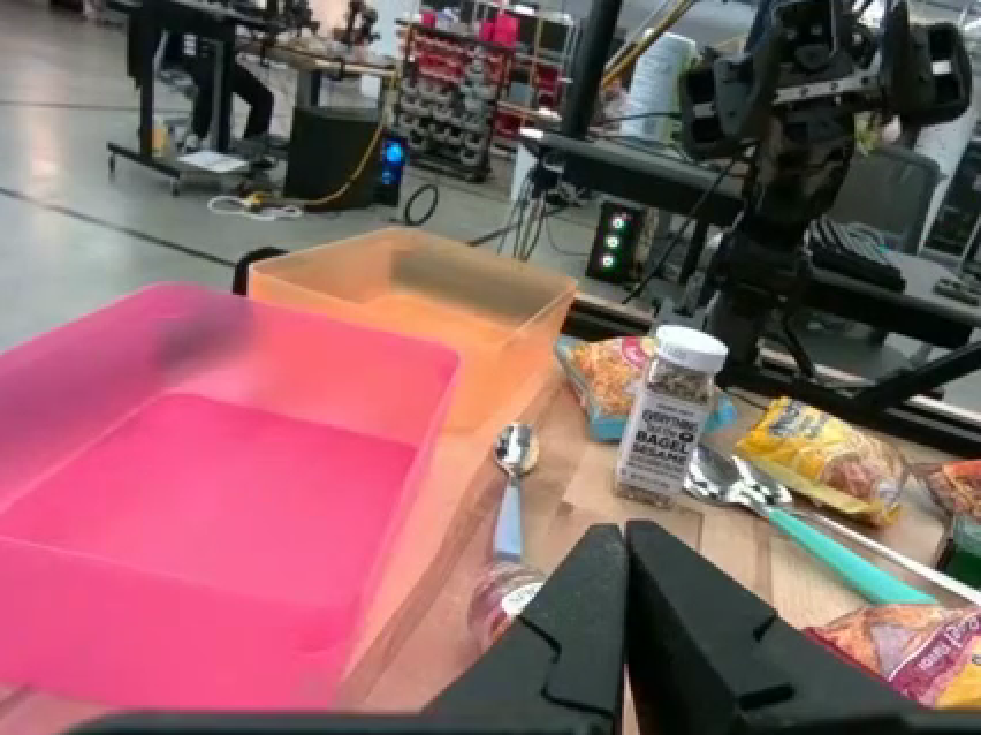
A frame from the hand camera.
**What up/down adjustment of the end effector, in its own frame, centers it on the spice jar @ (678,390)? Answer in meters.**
down: 0.080

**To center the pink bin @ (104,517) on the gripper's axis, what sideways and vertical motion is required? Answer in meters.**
left: 0.219, down: 0.104

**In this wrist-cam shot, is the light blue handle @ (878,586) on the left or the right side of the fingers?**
right

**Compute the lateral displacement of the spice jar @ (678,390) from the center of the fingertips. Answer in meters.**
right: 0.063

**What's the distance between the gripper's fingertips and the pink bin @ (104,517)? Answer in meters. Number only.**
0.321

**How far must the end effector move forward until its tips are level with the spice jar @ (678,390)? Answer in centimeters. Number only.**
33.2

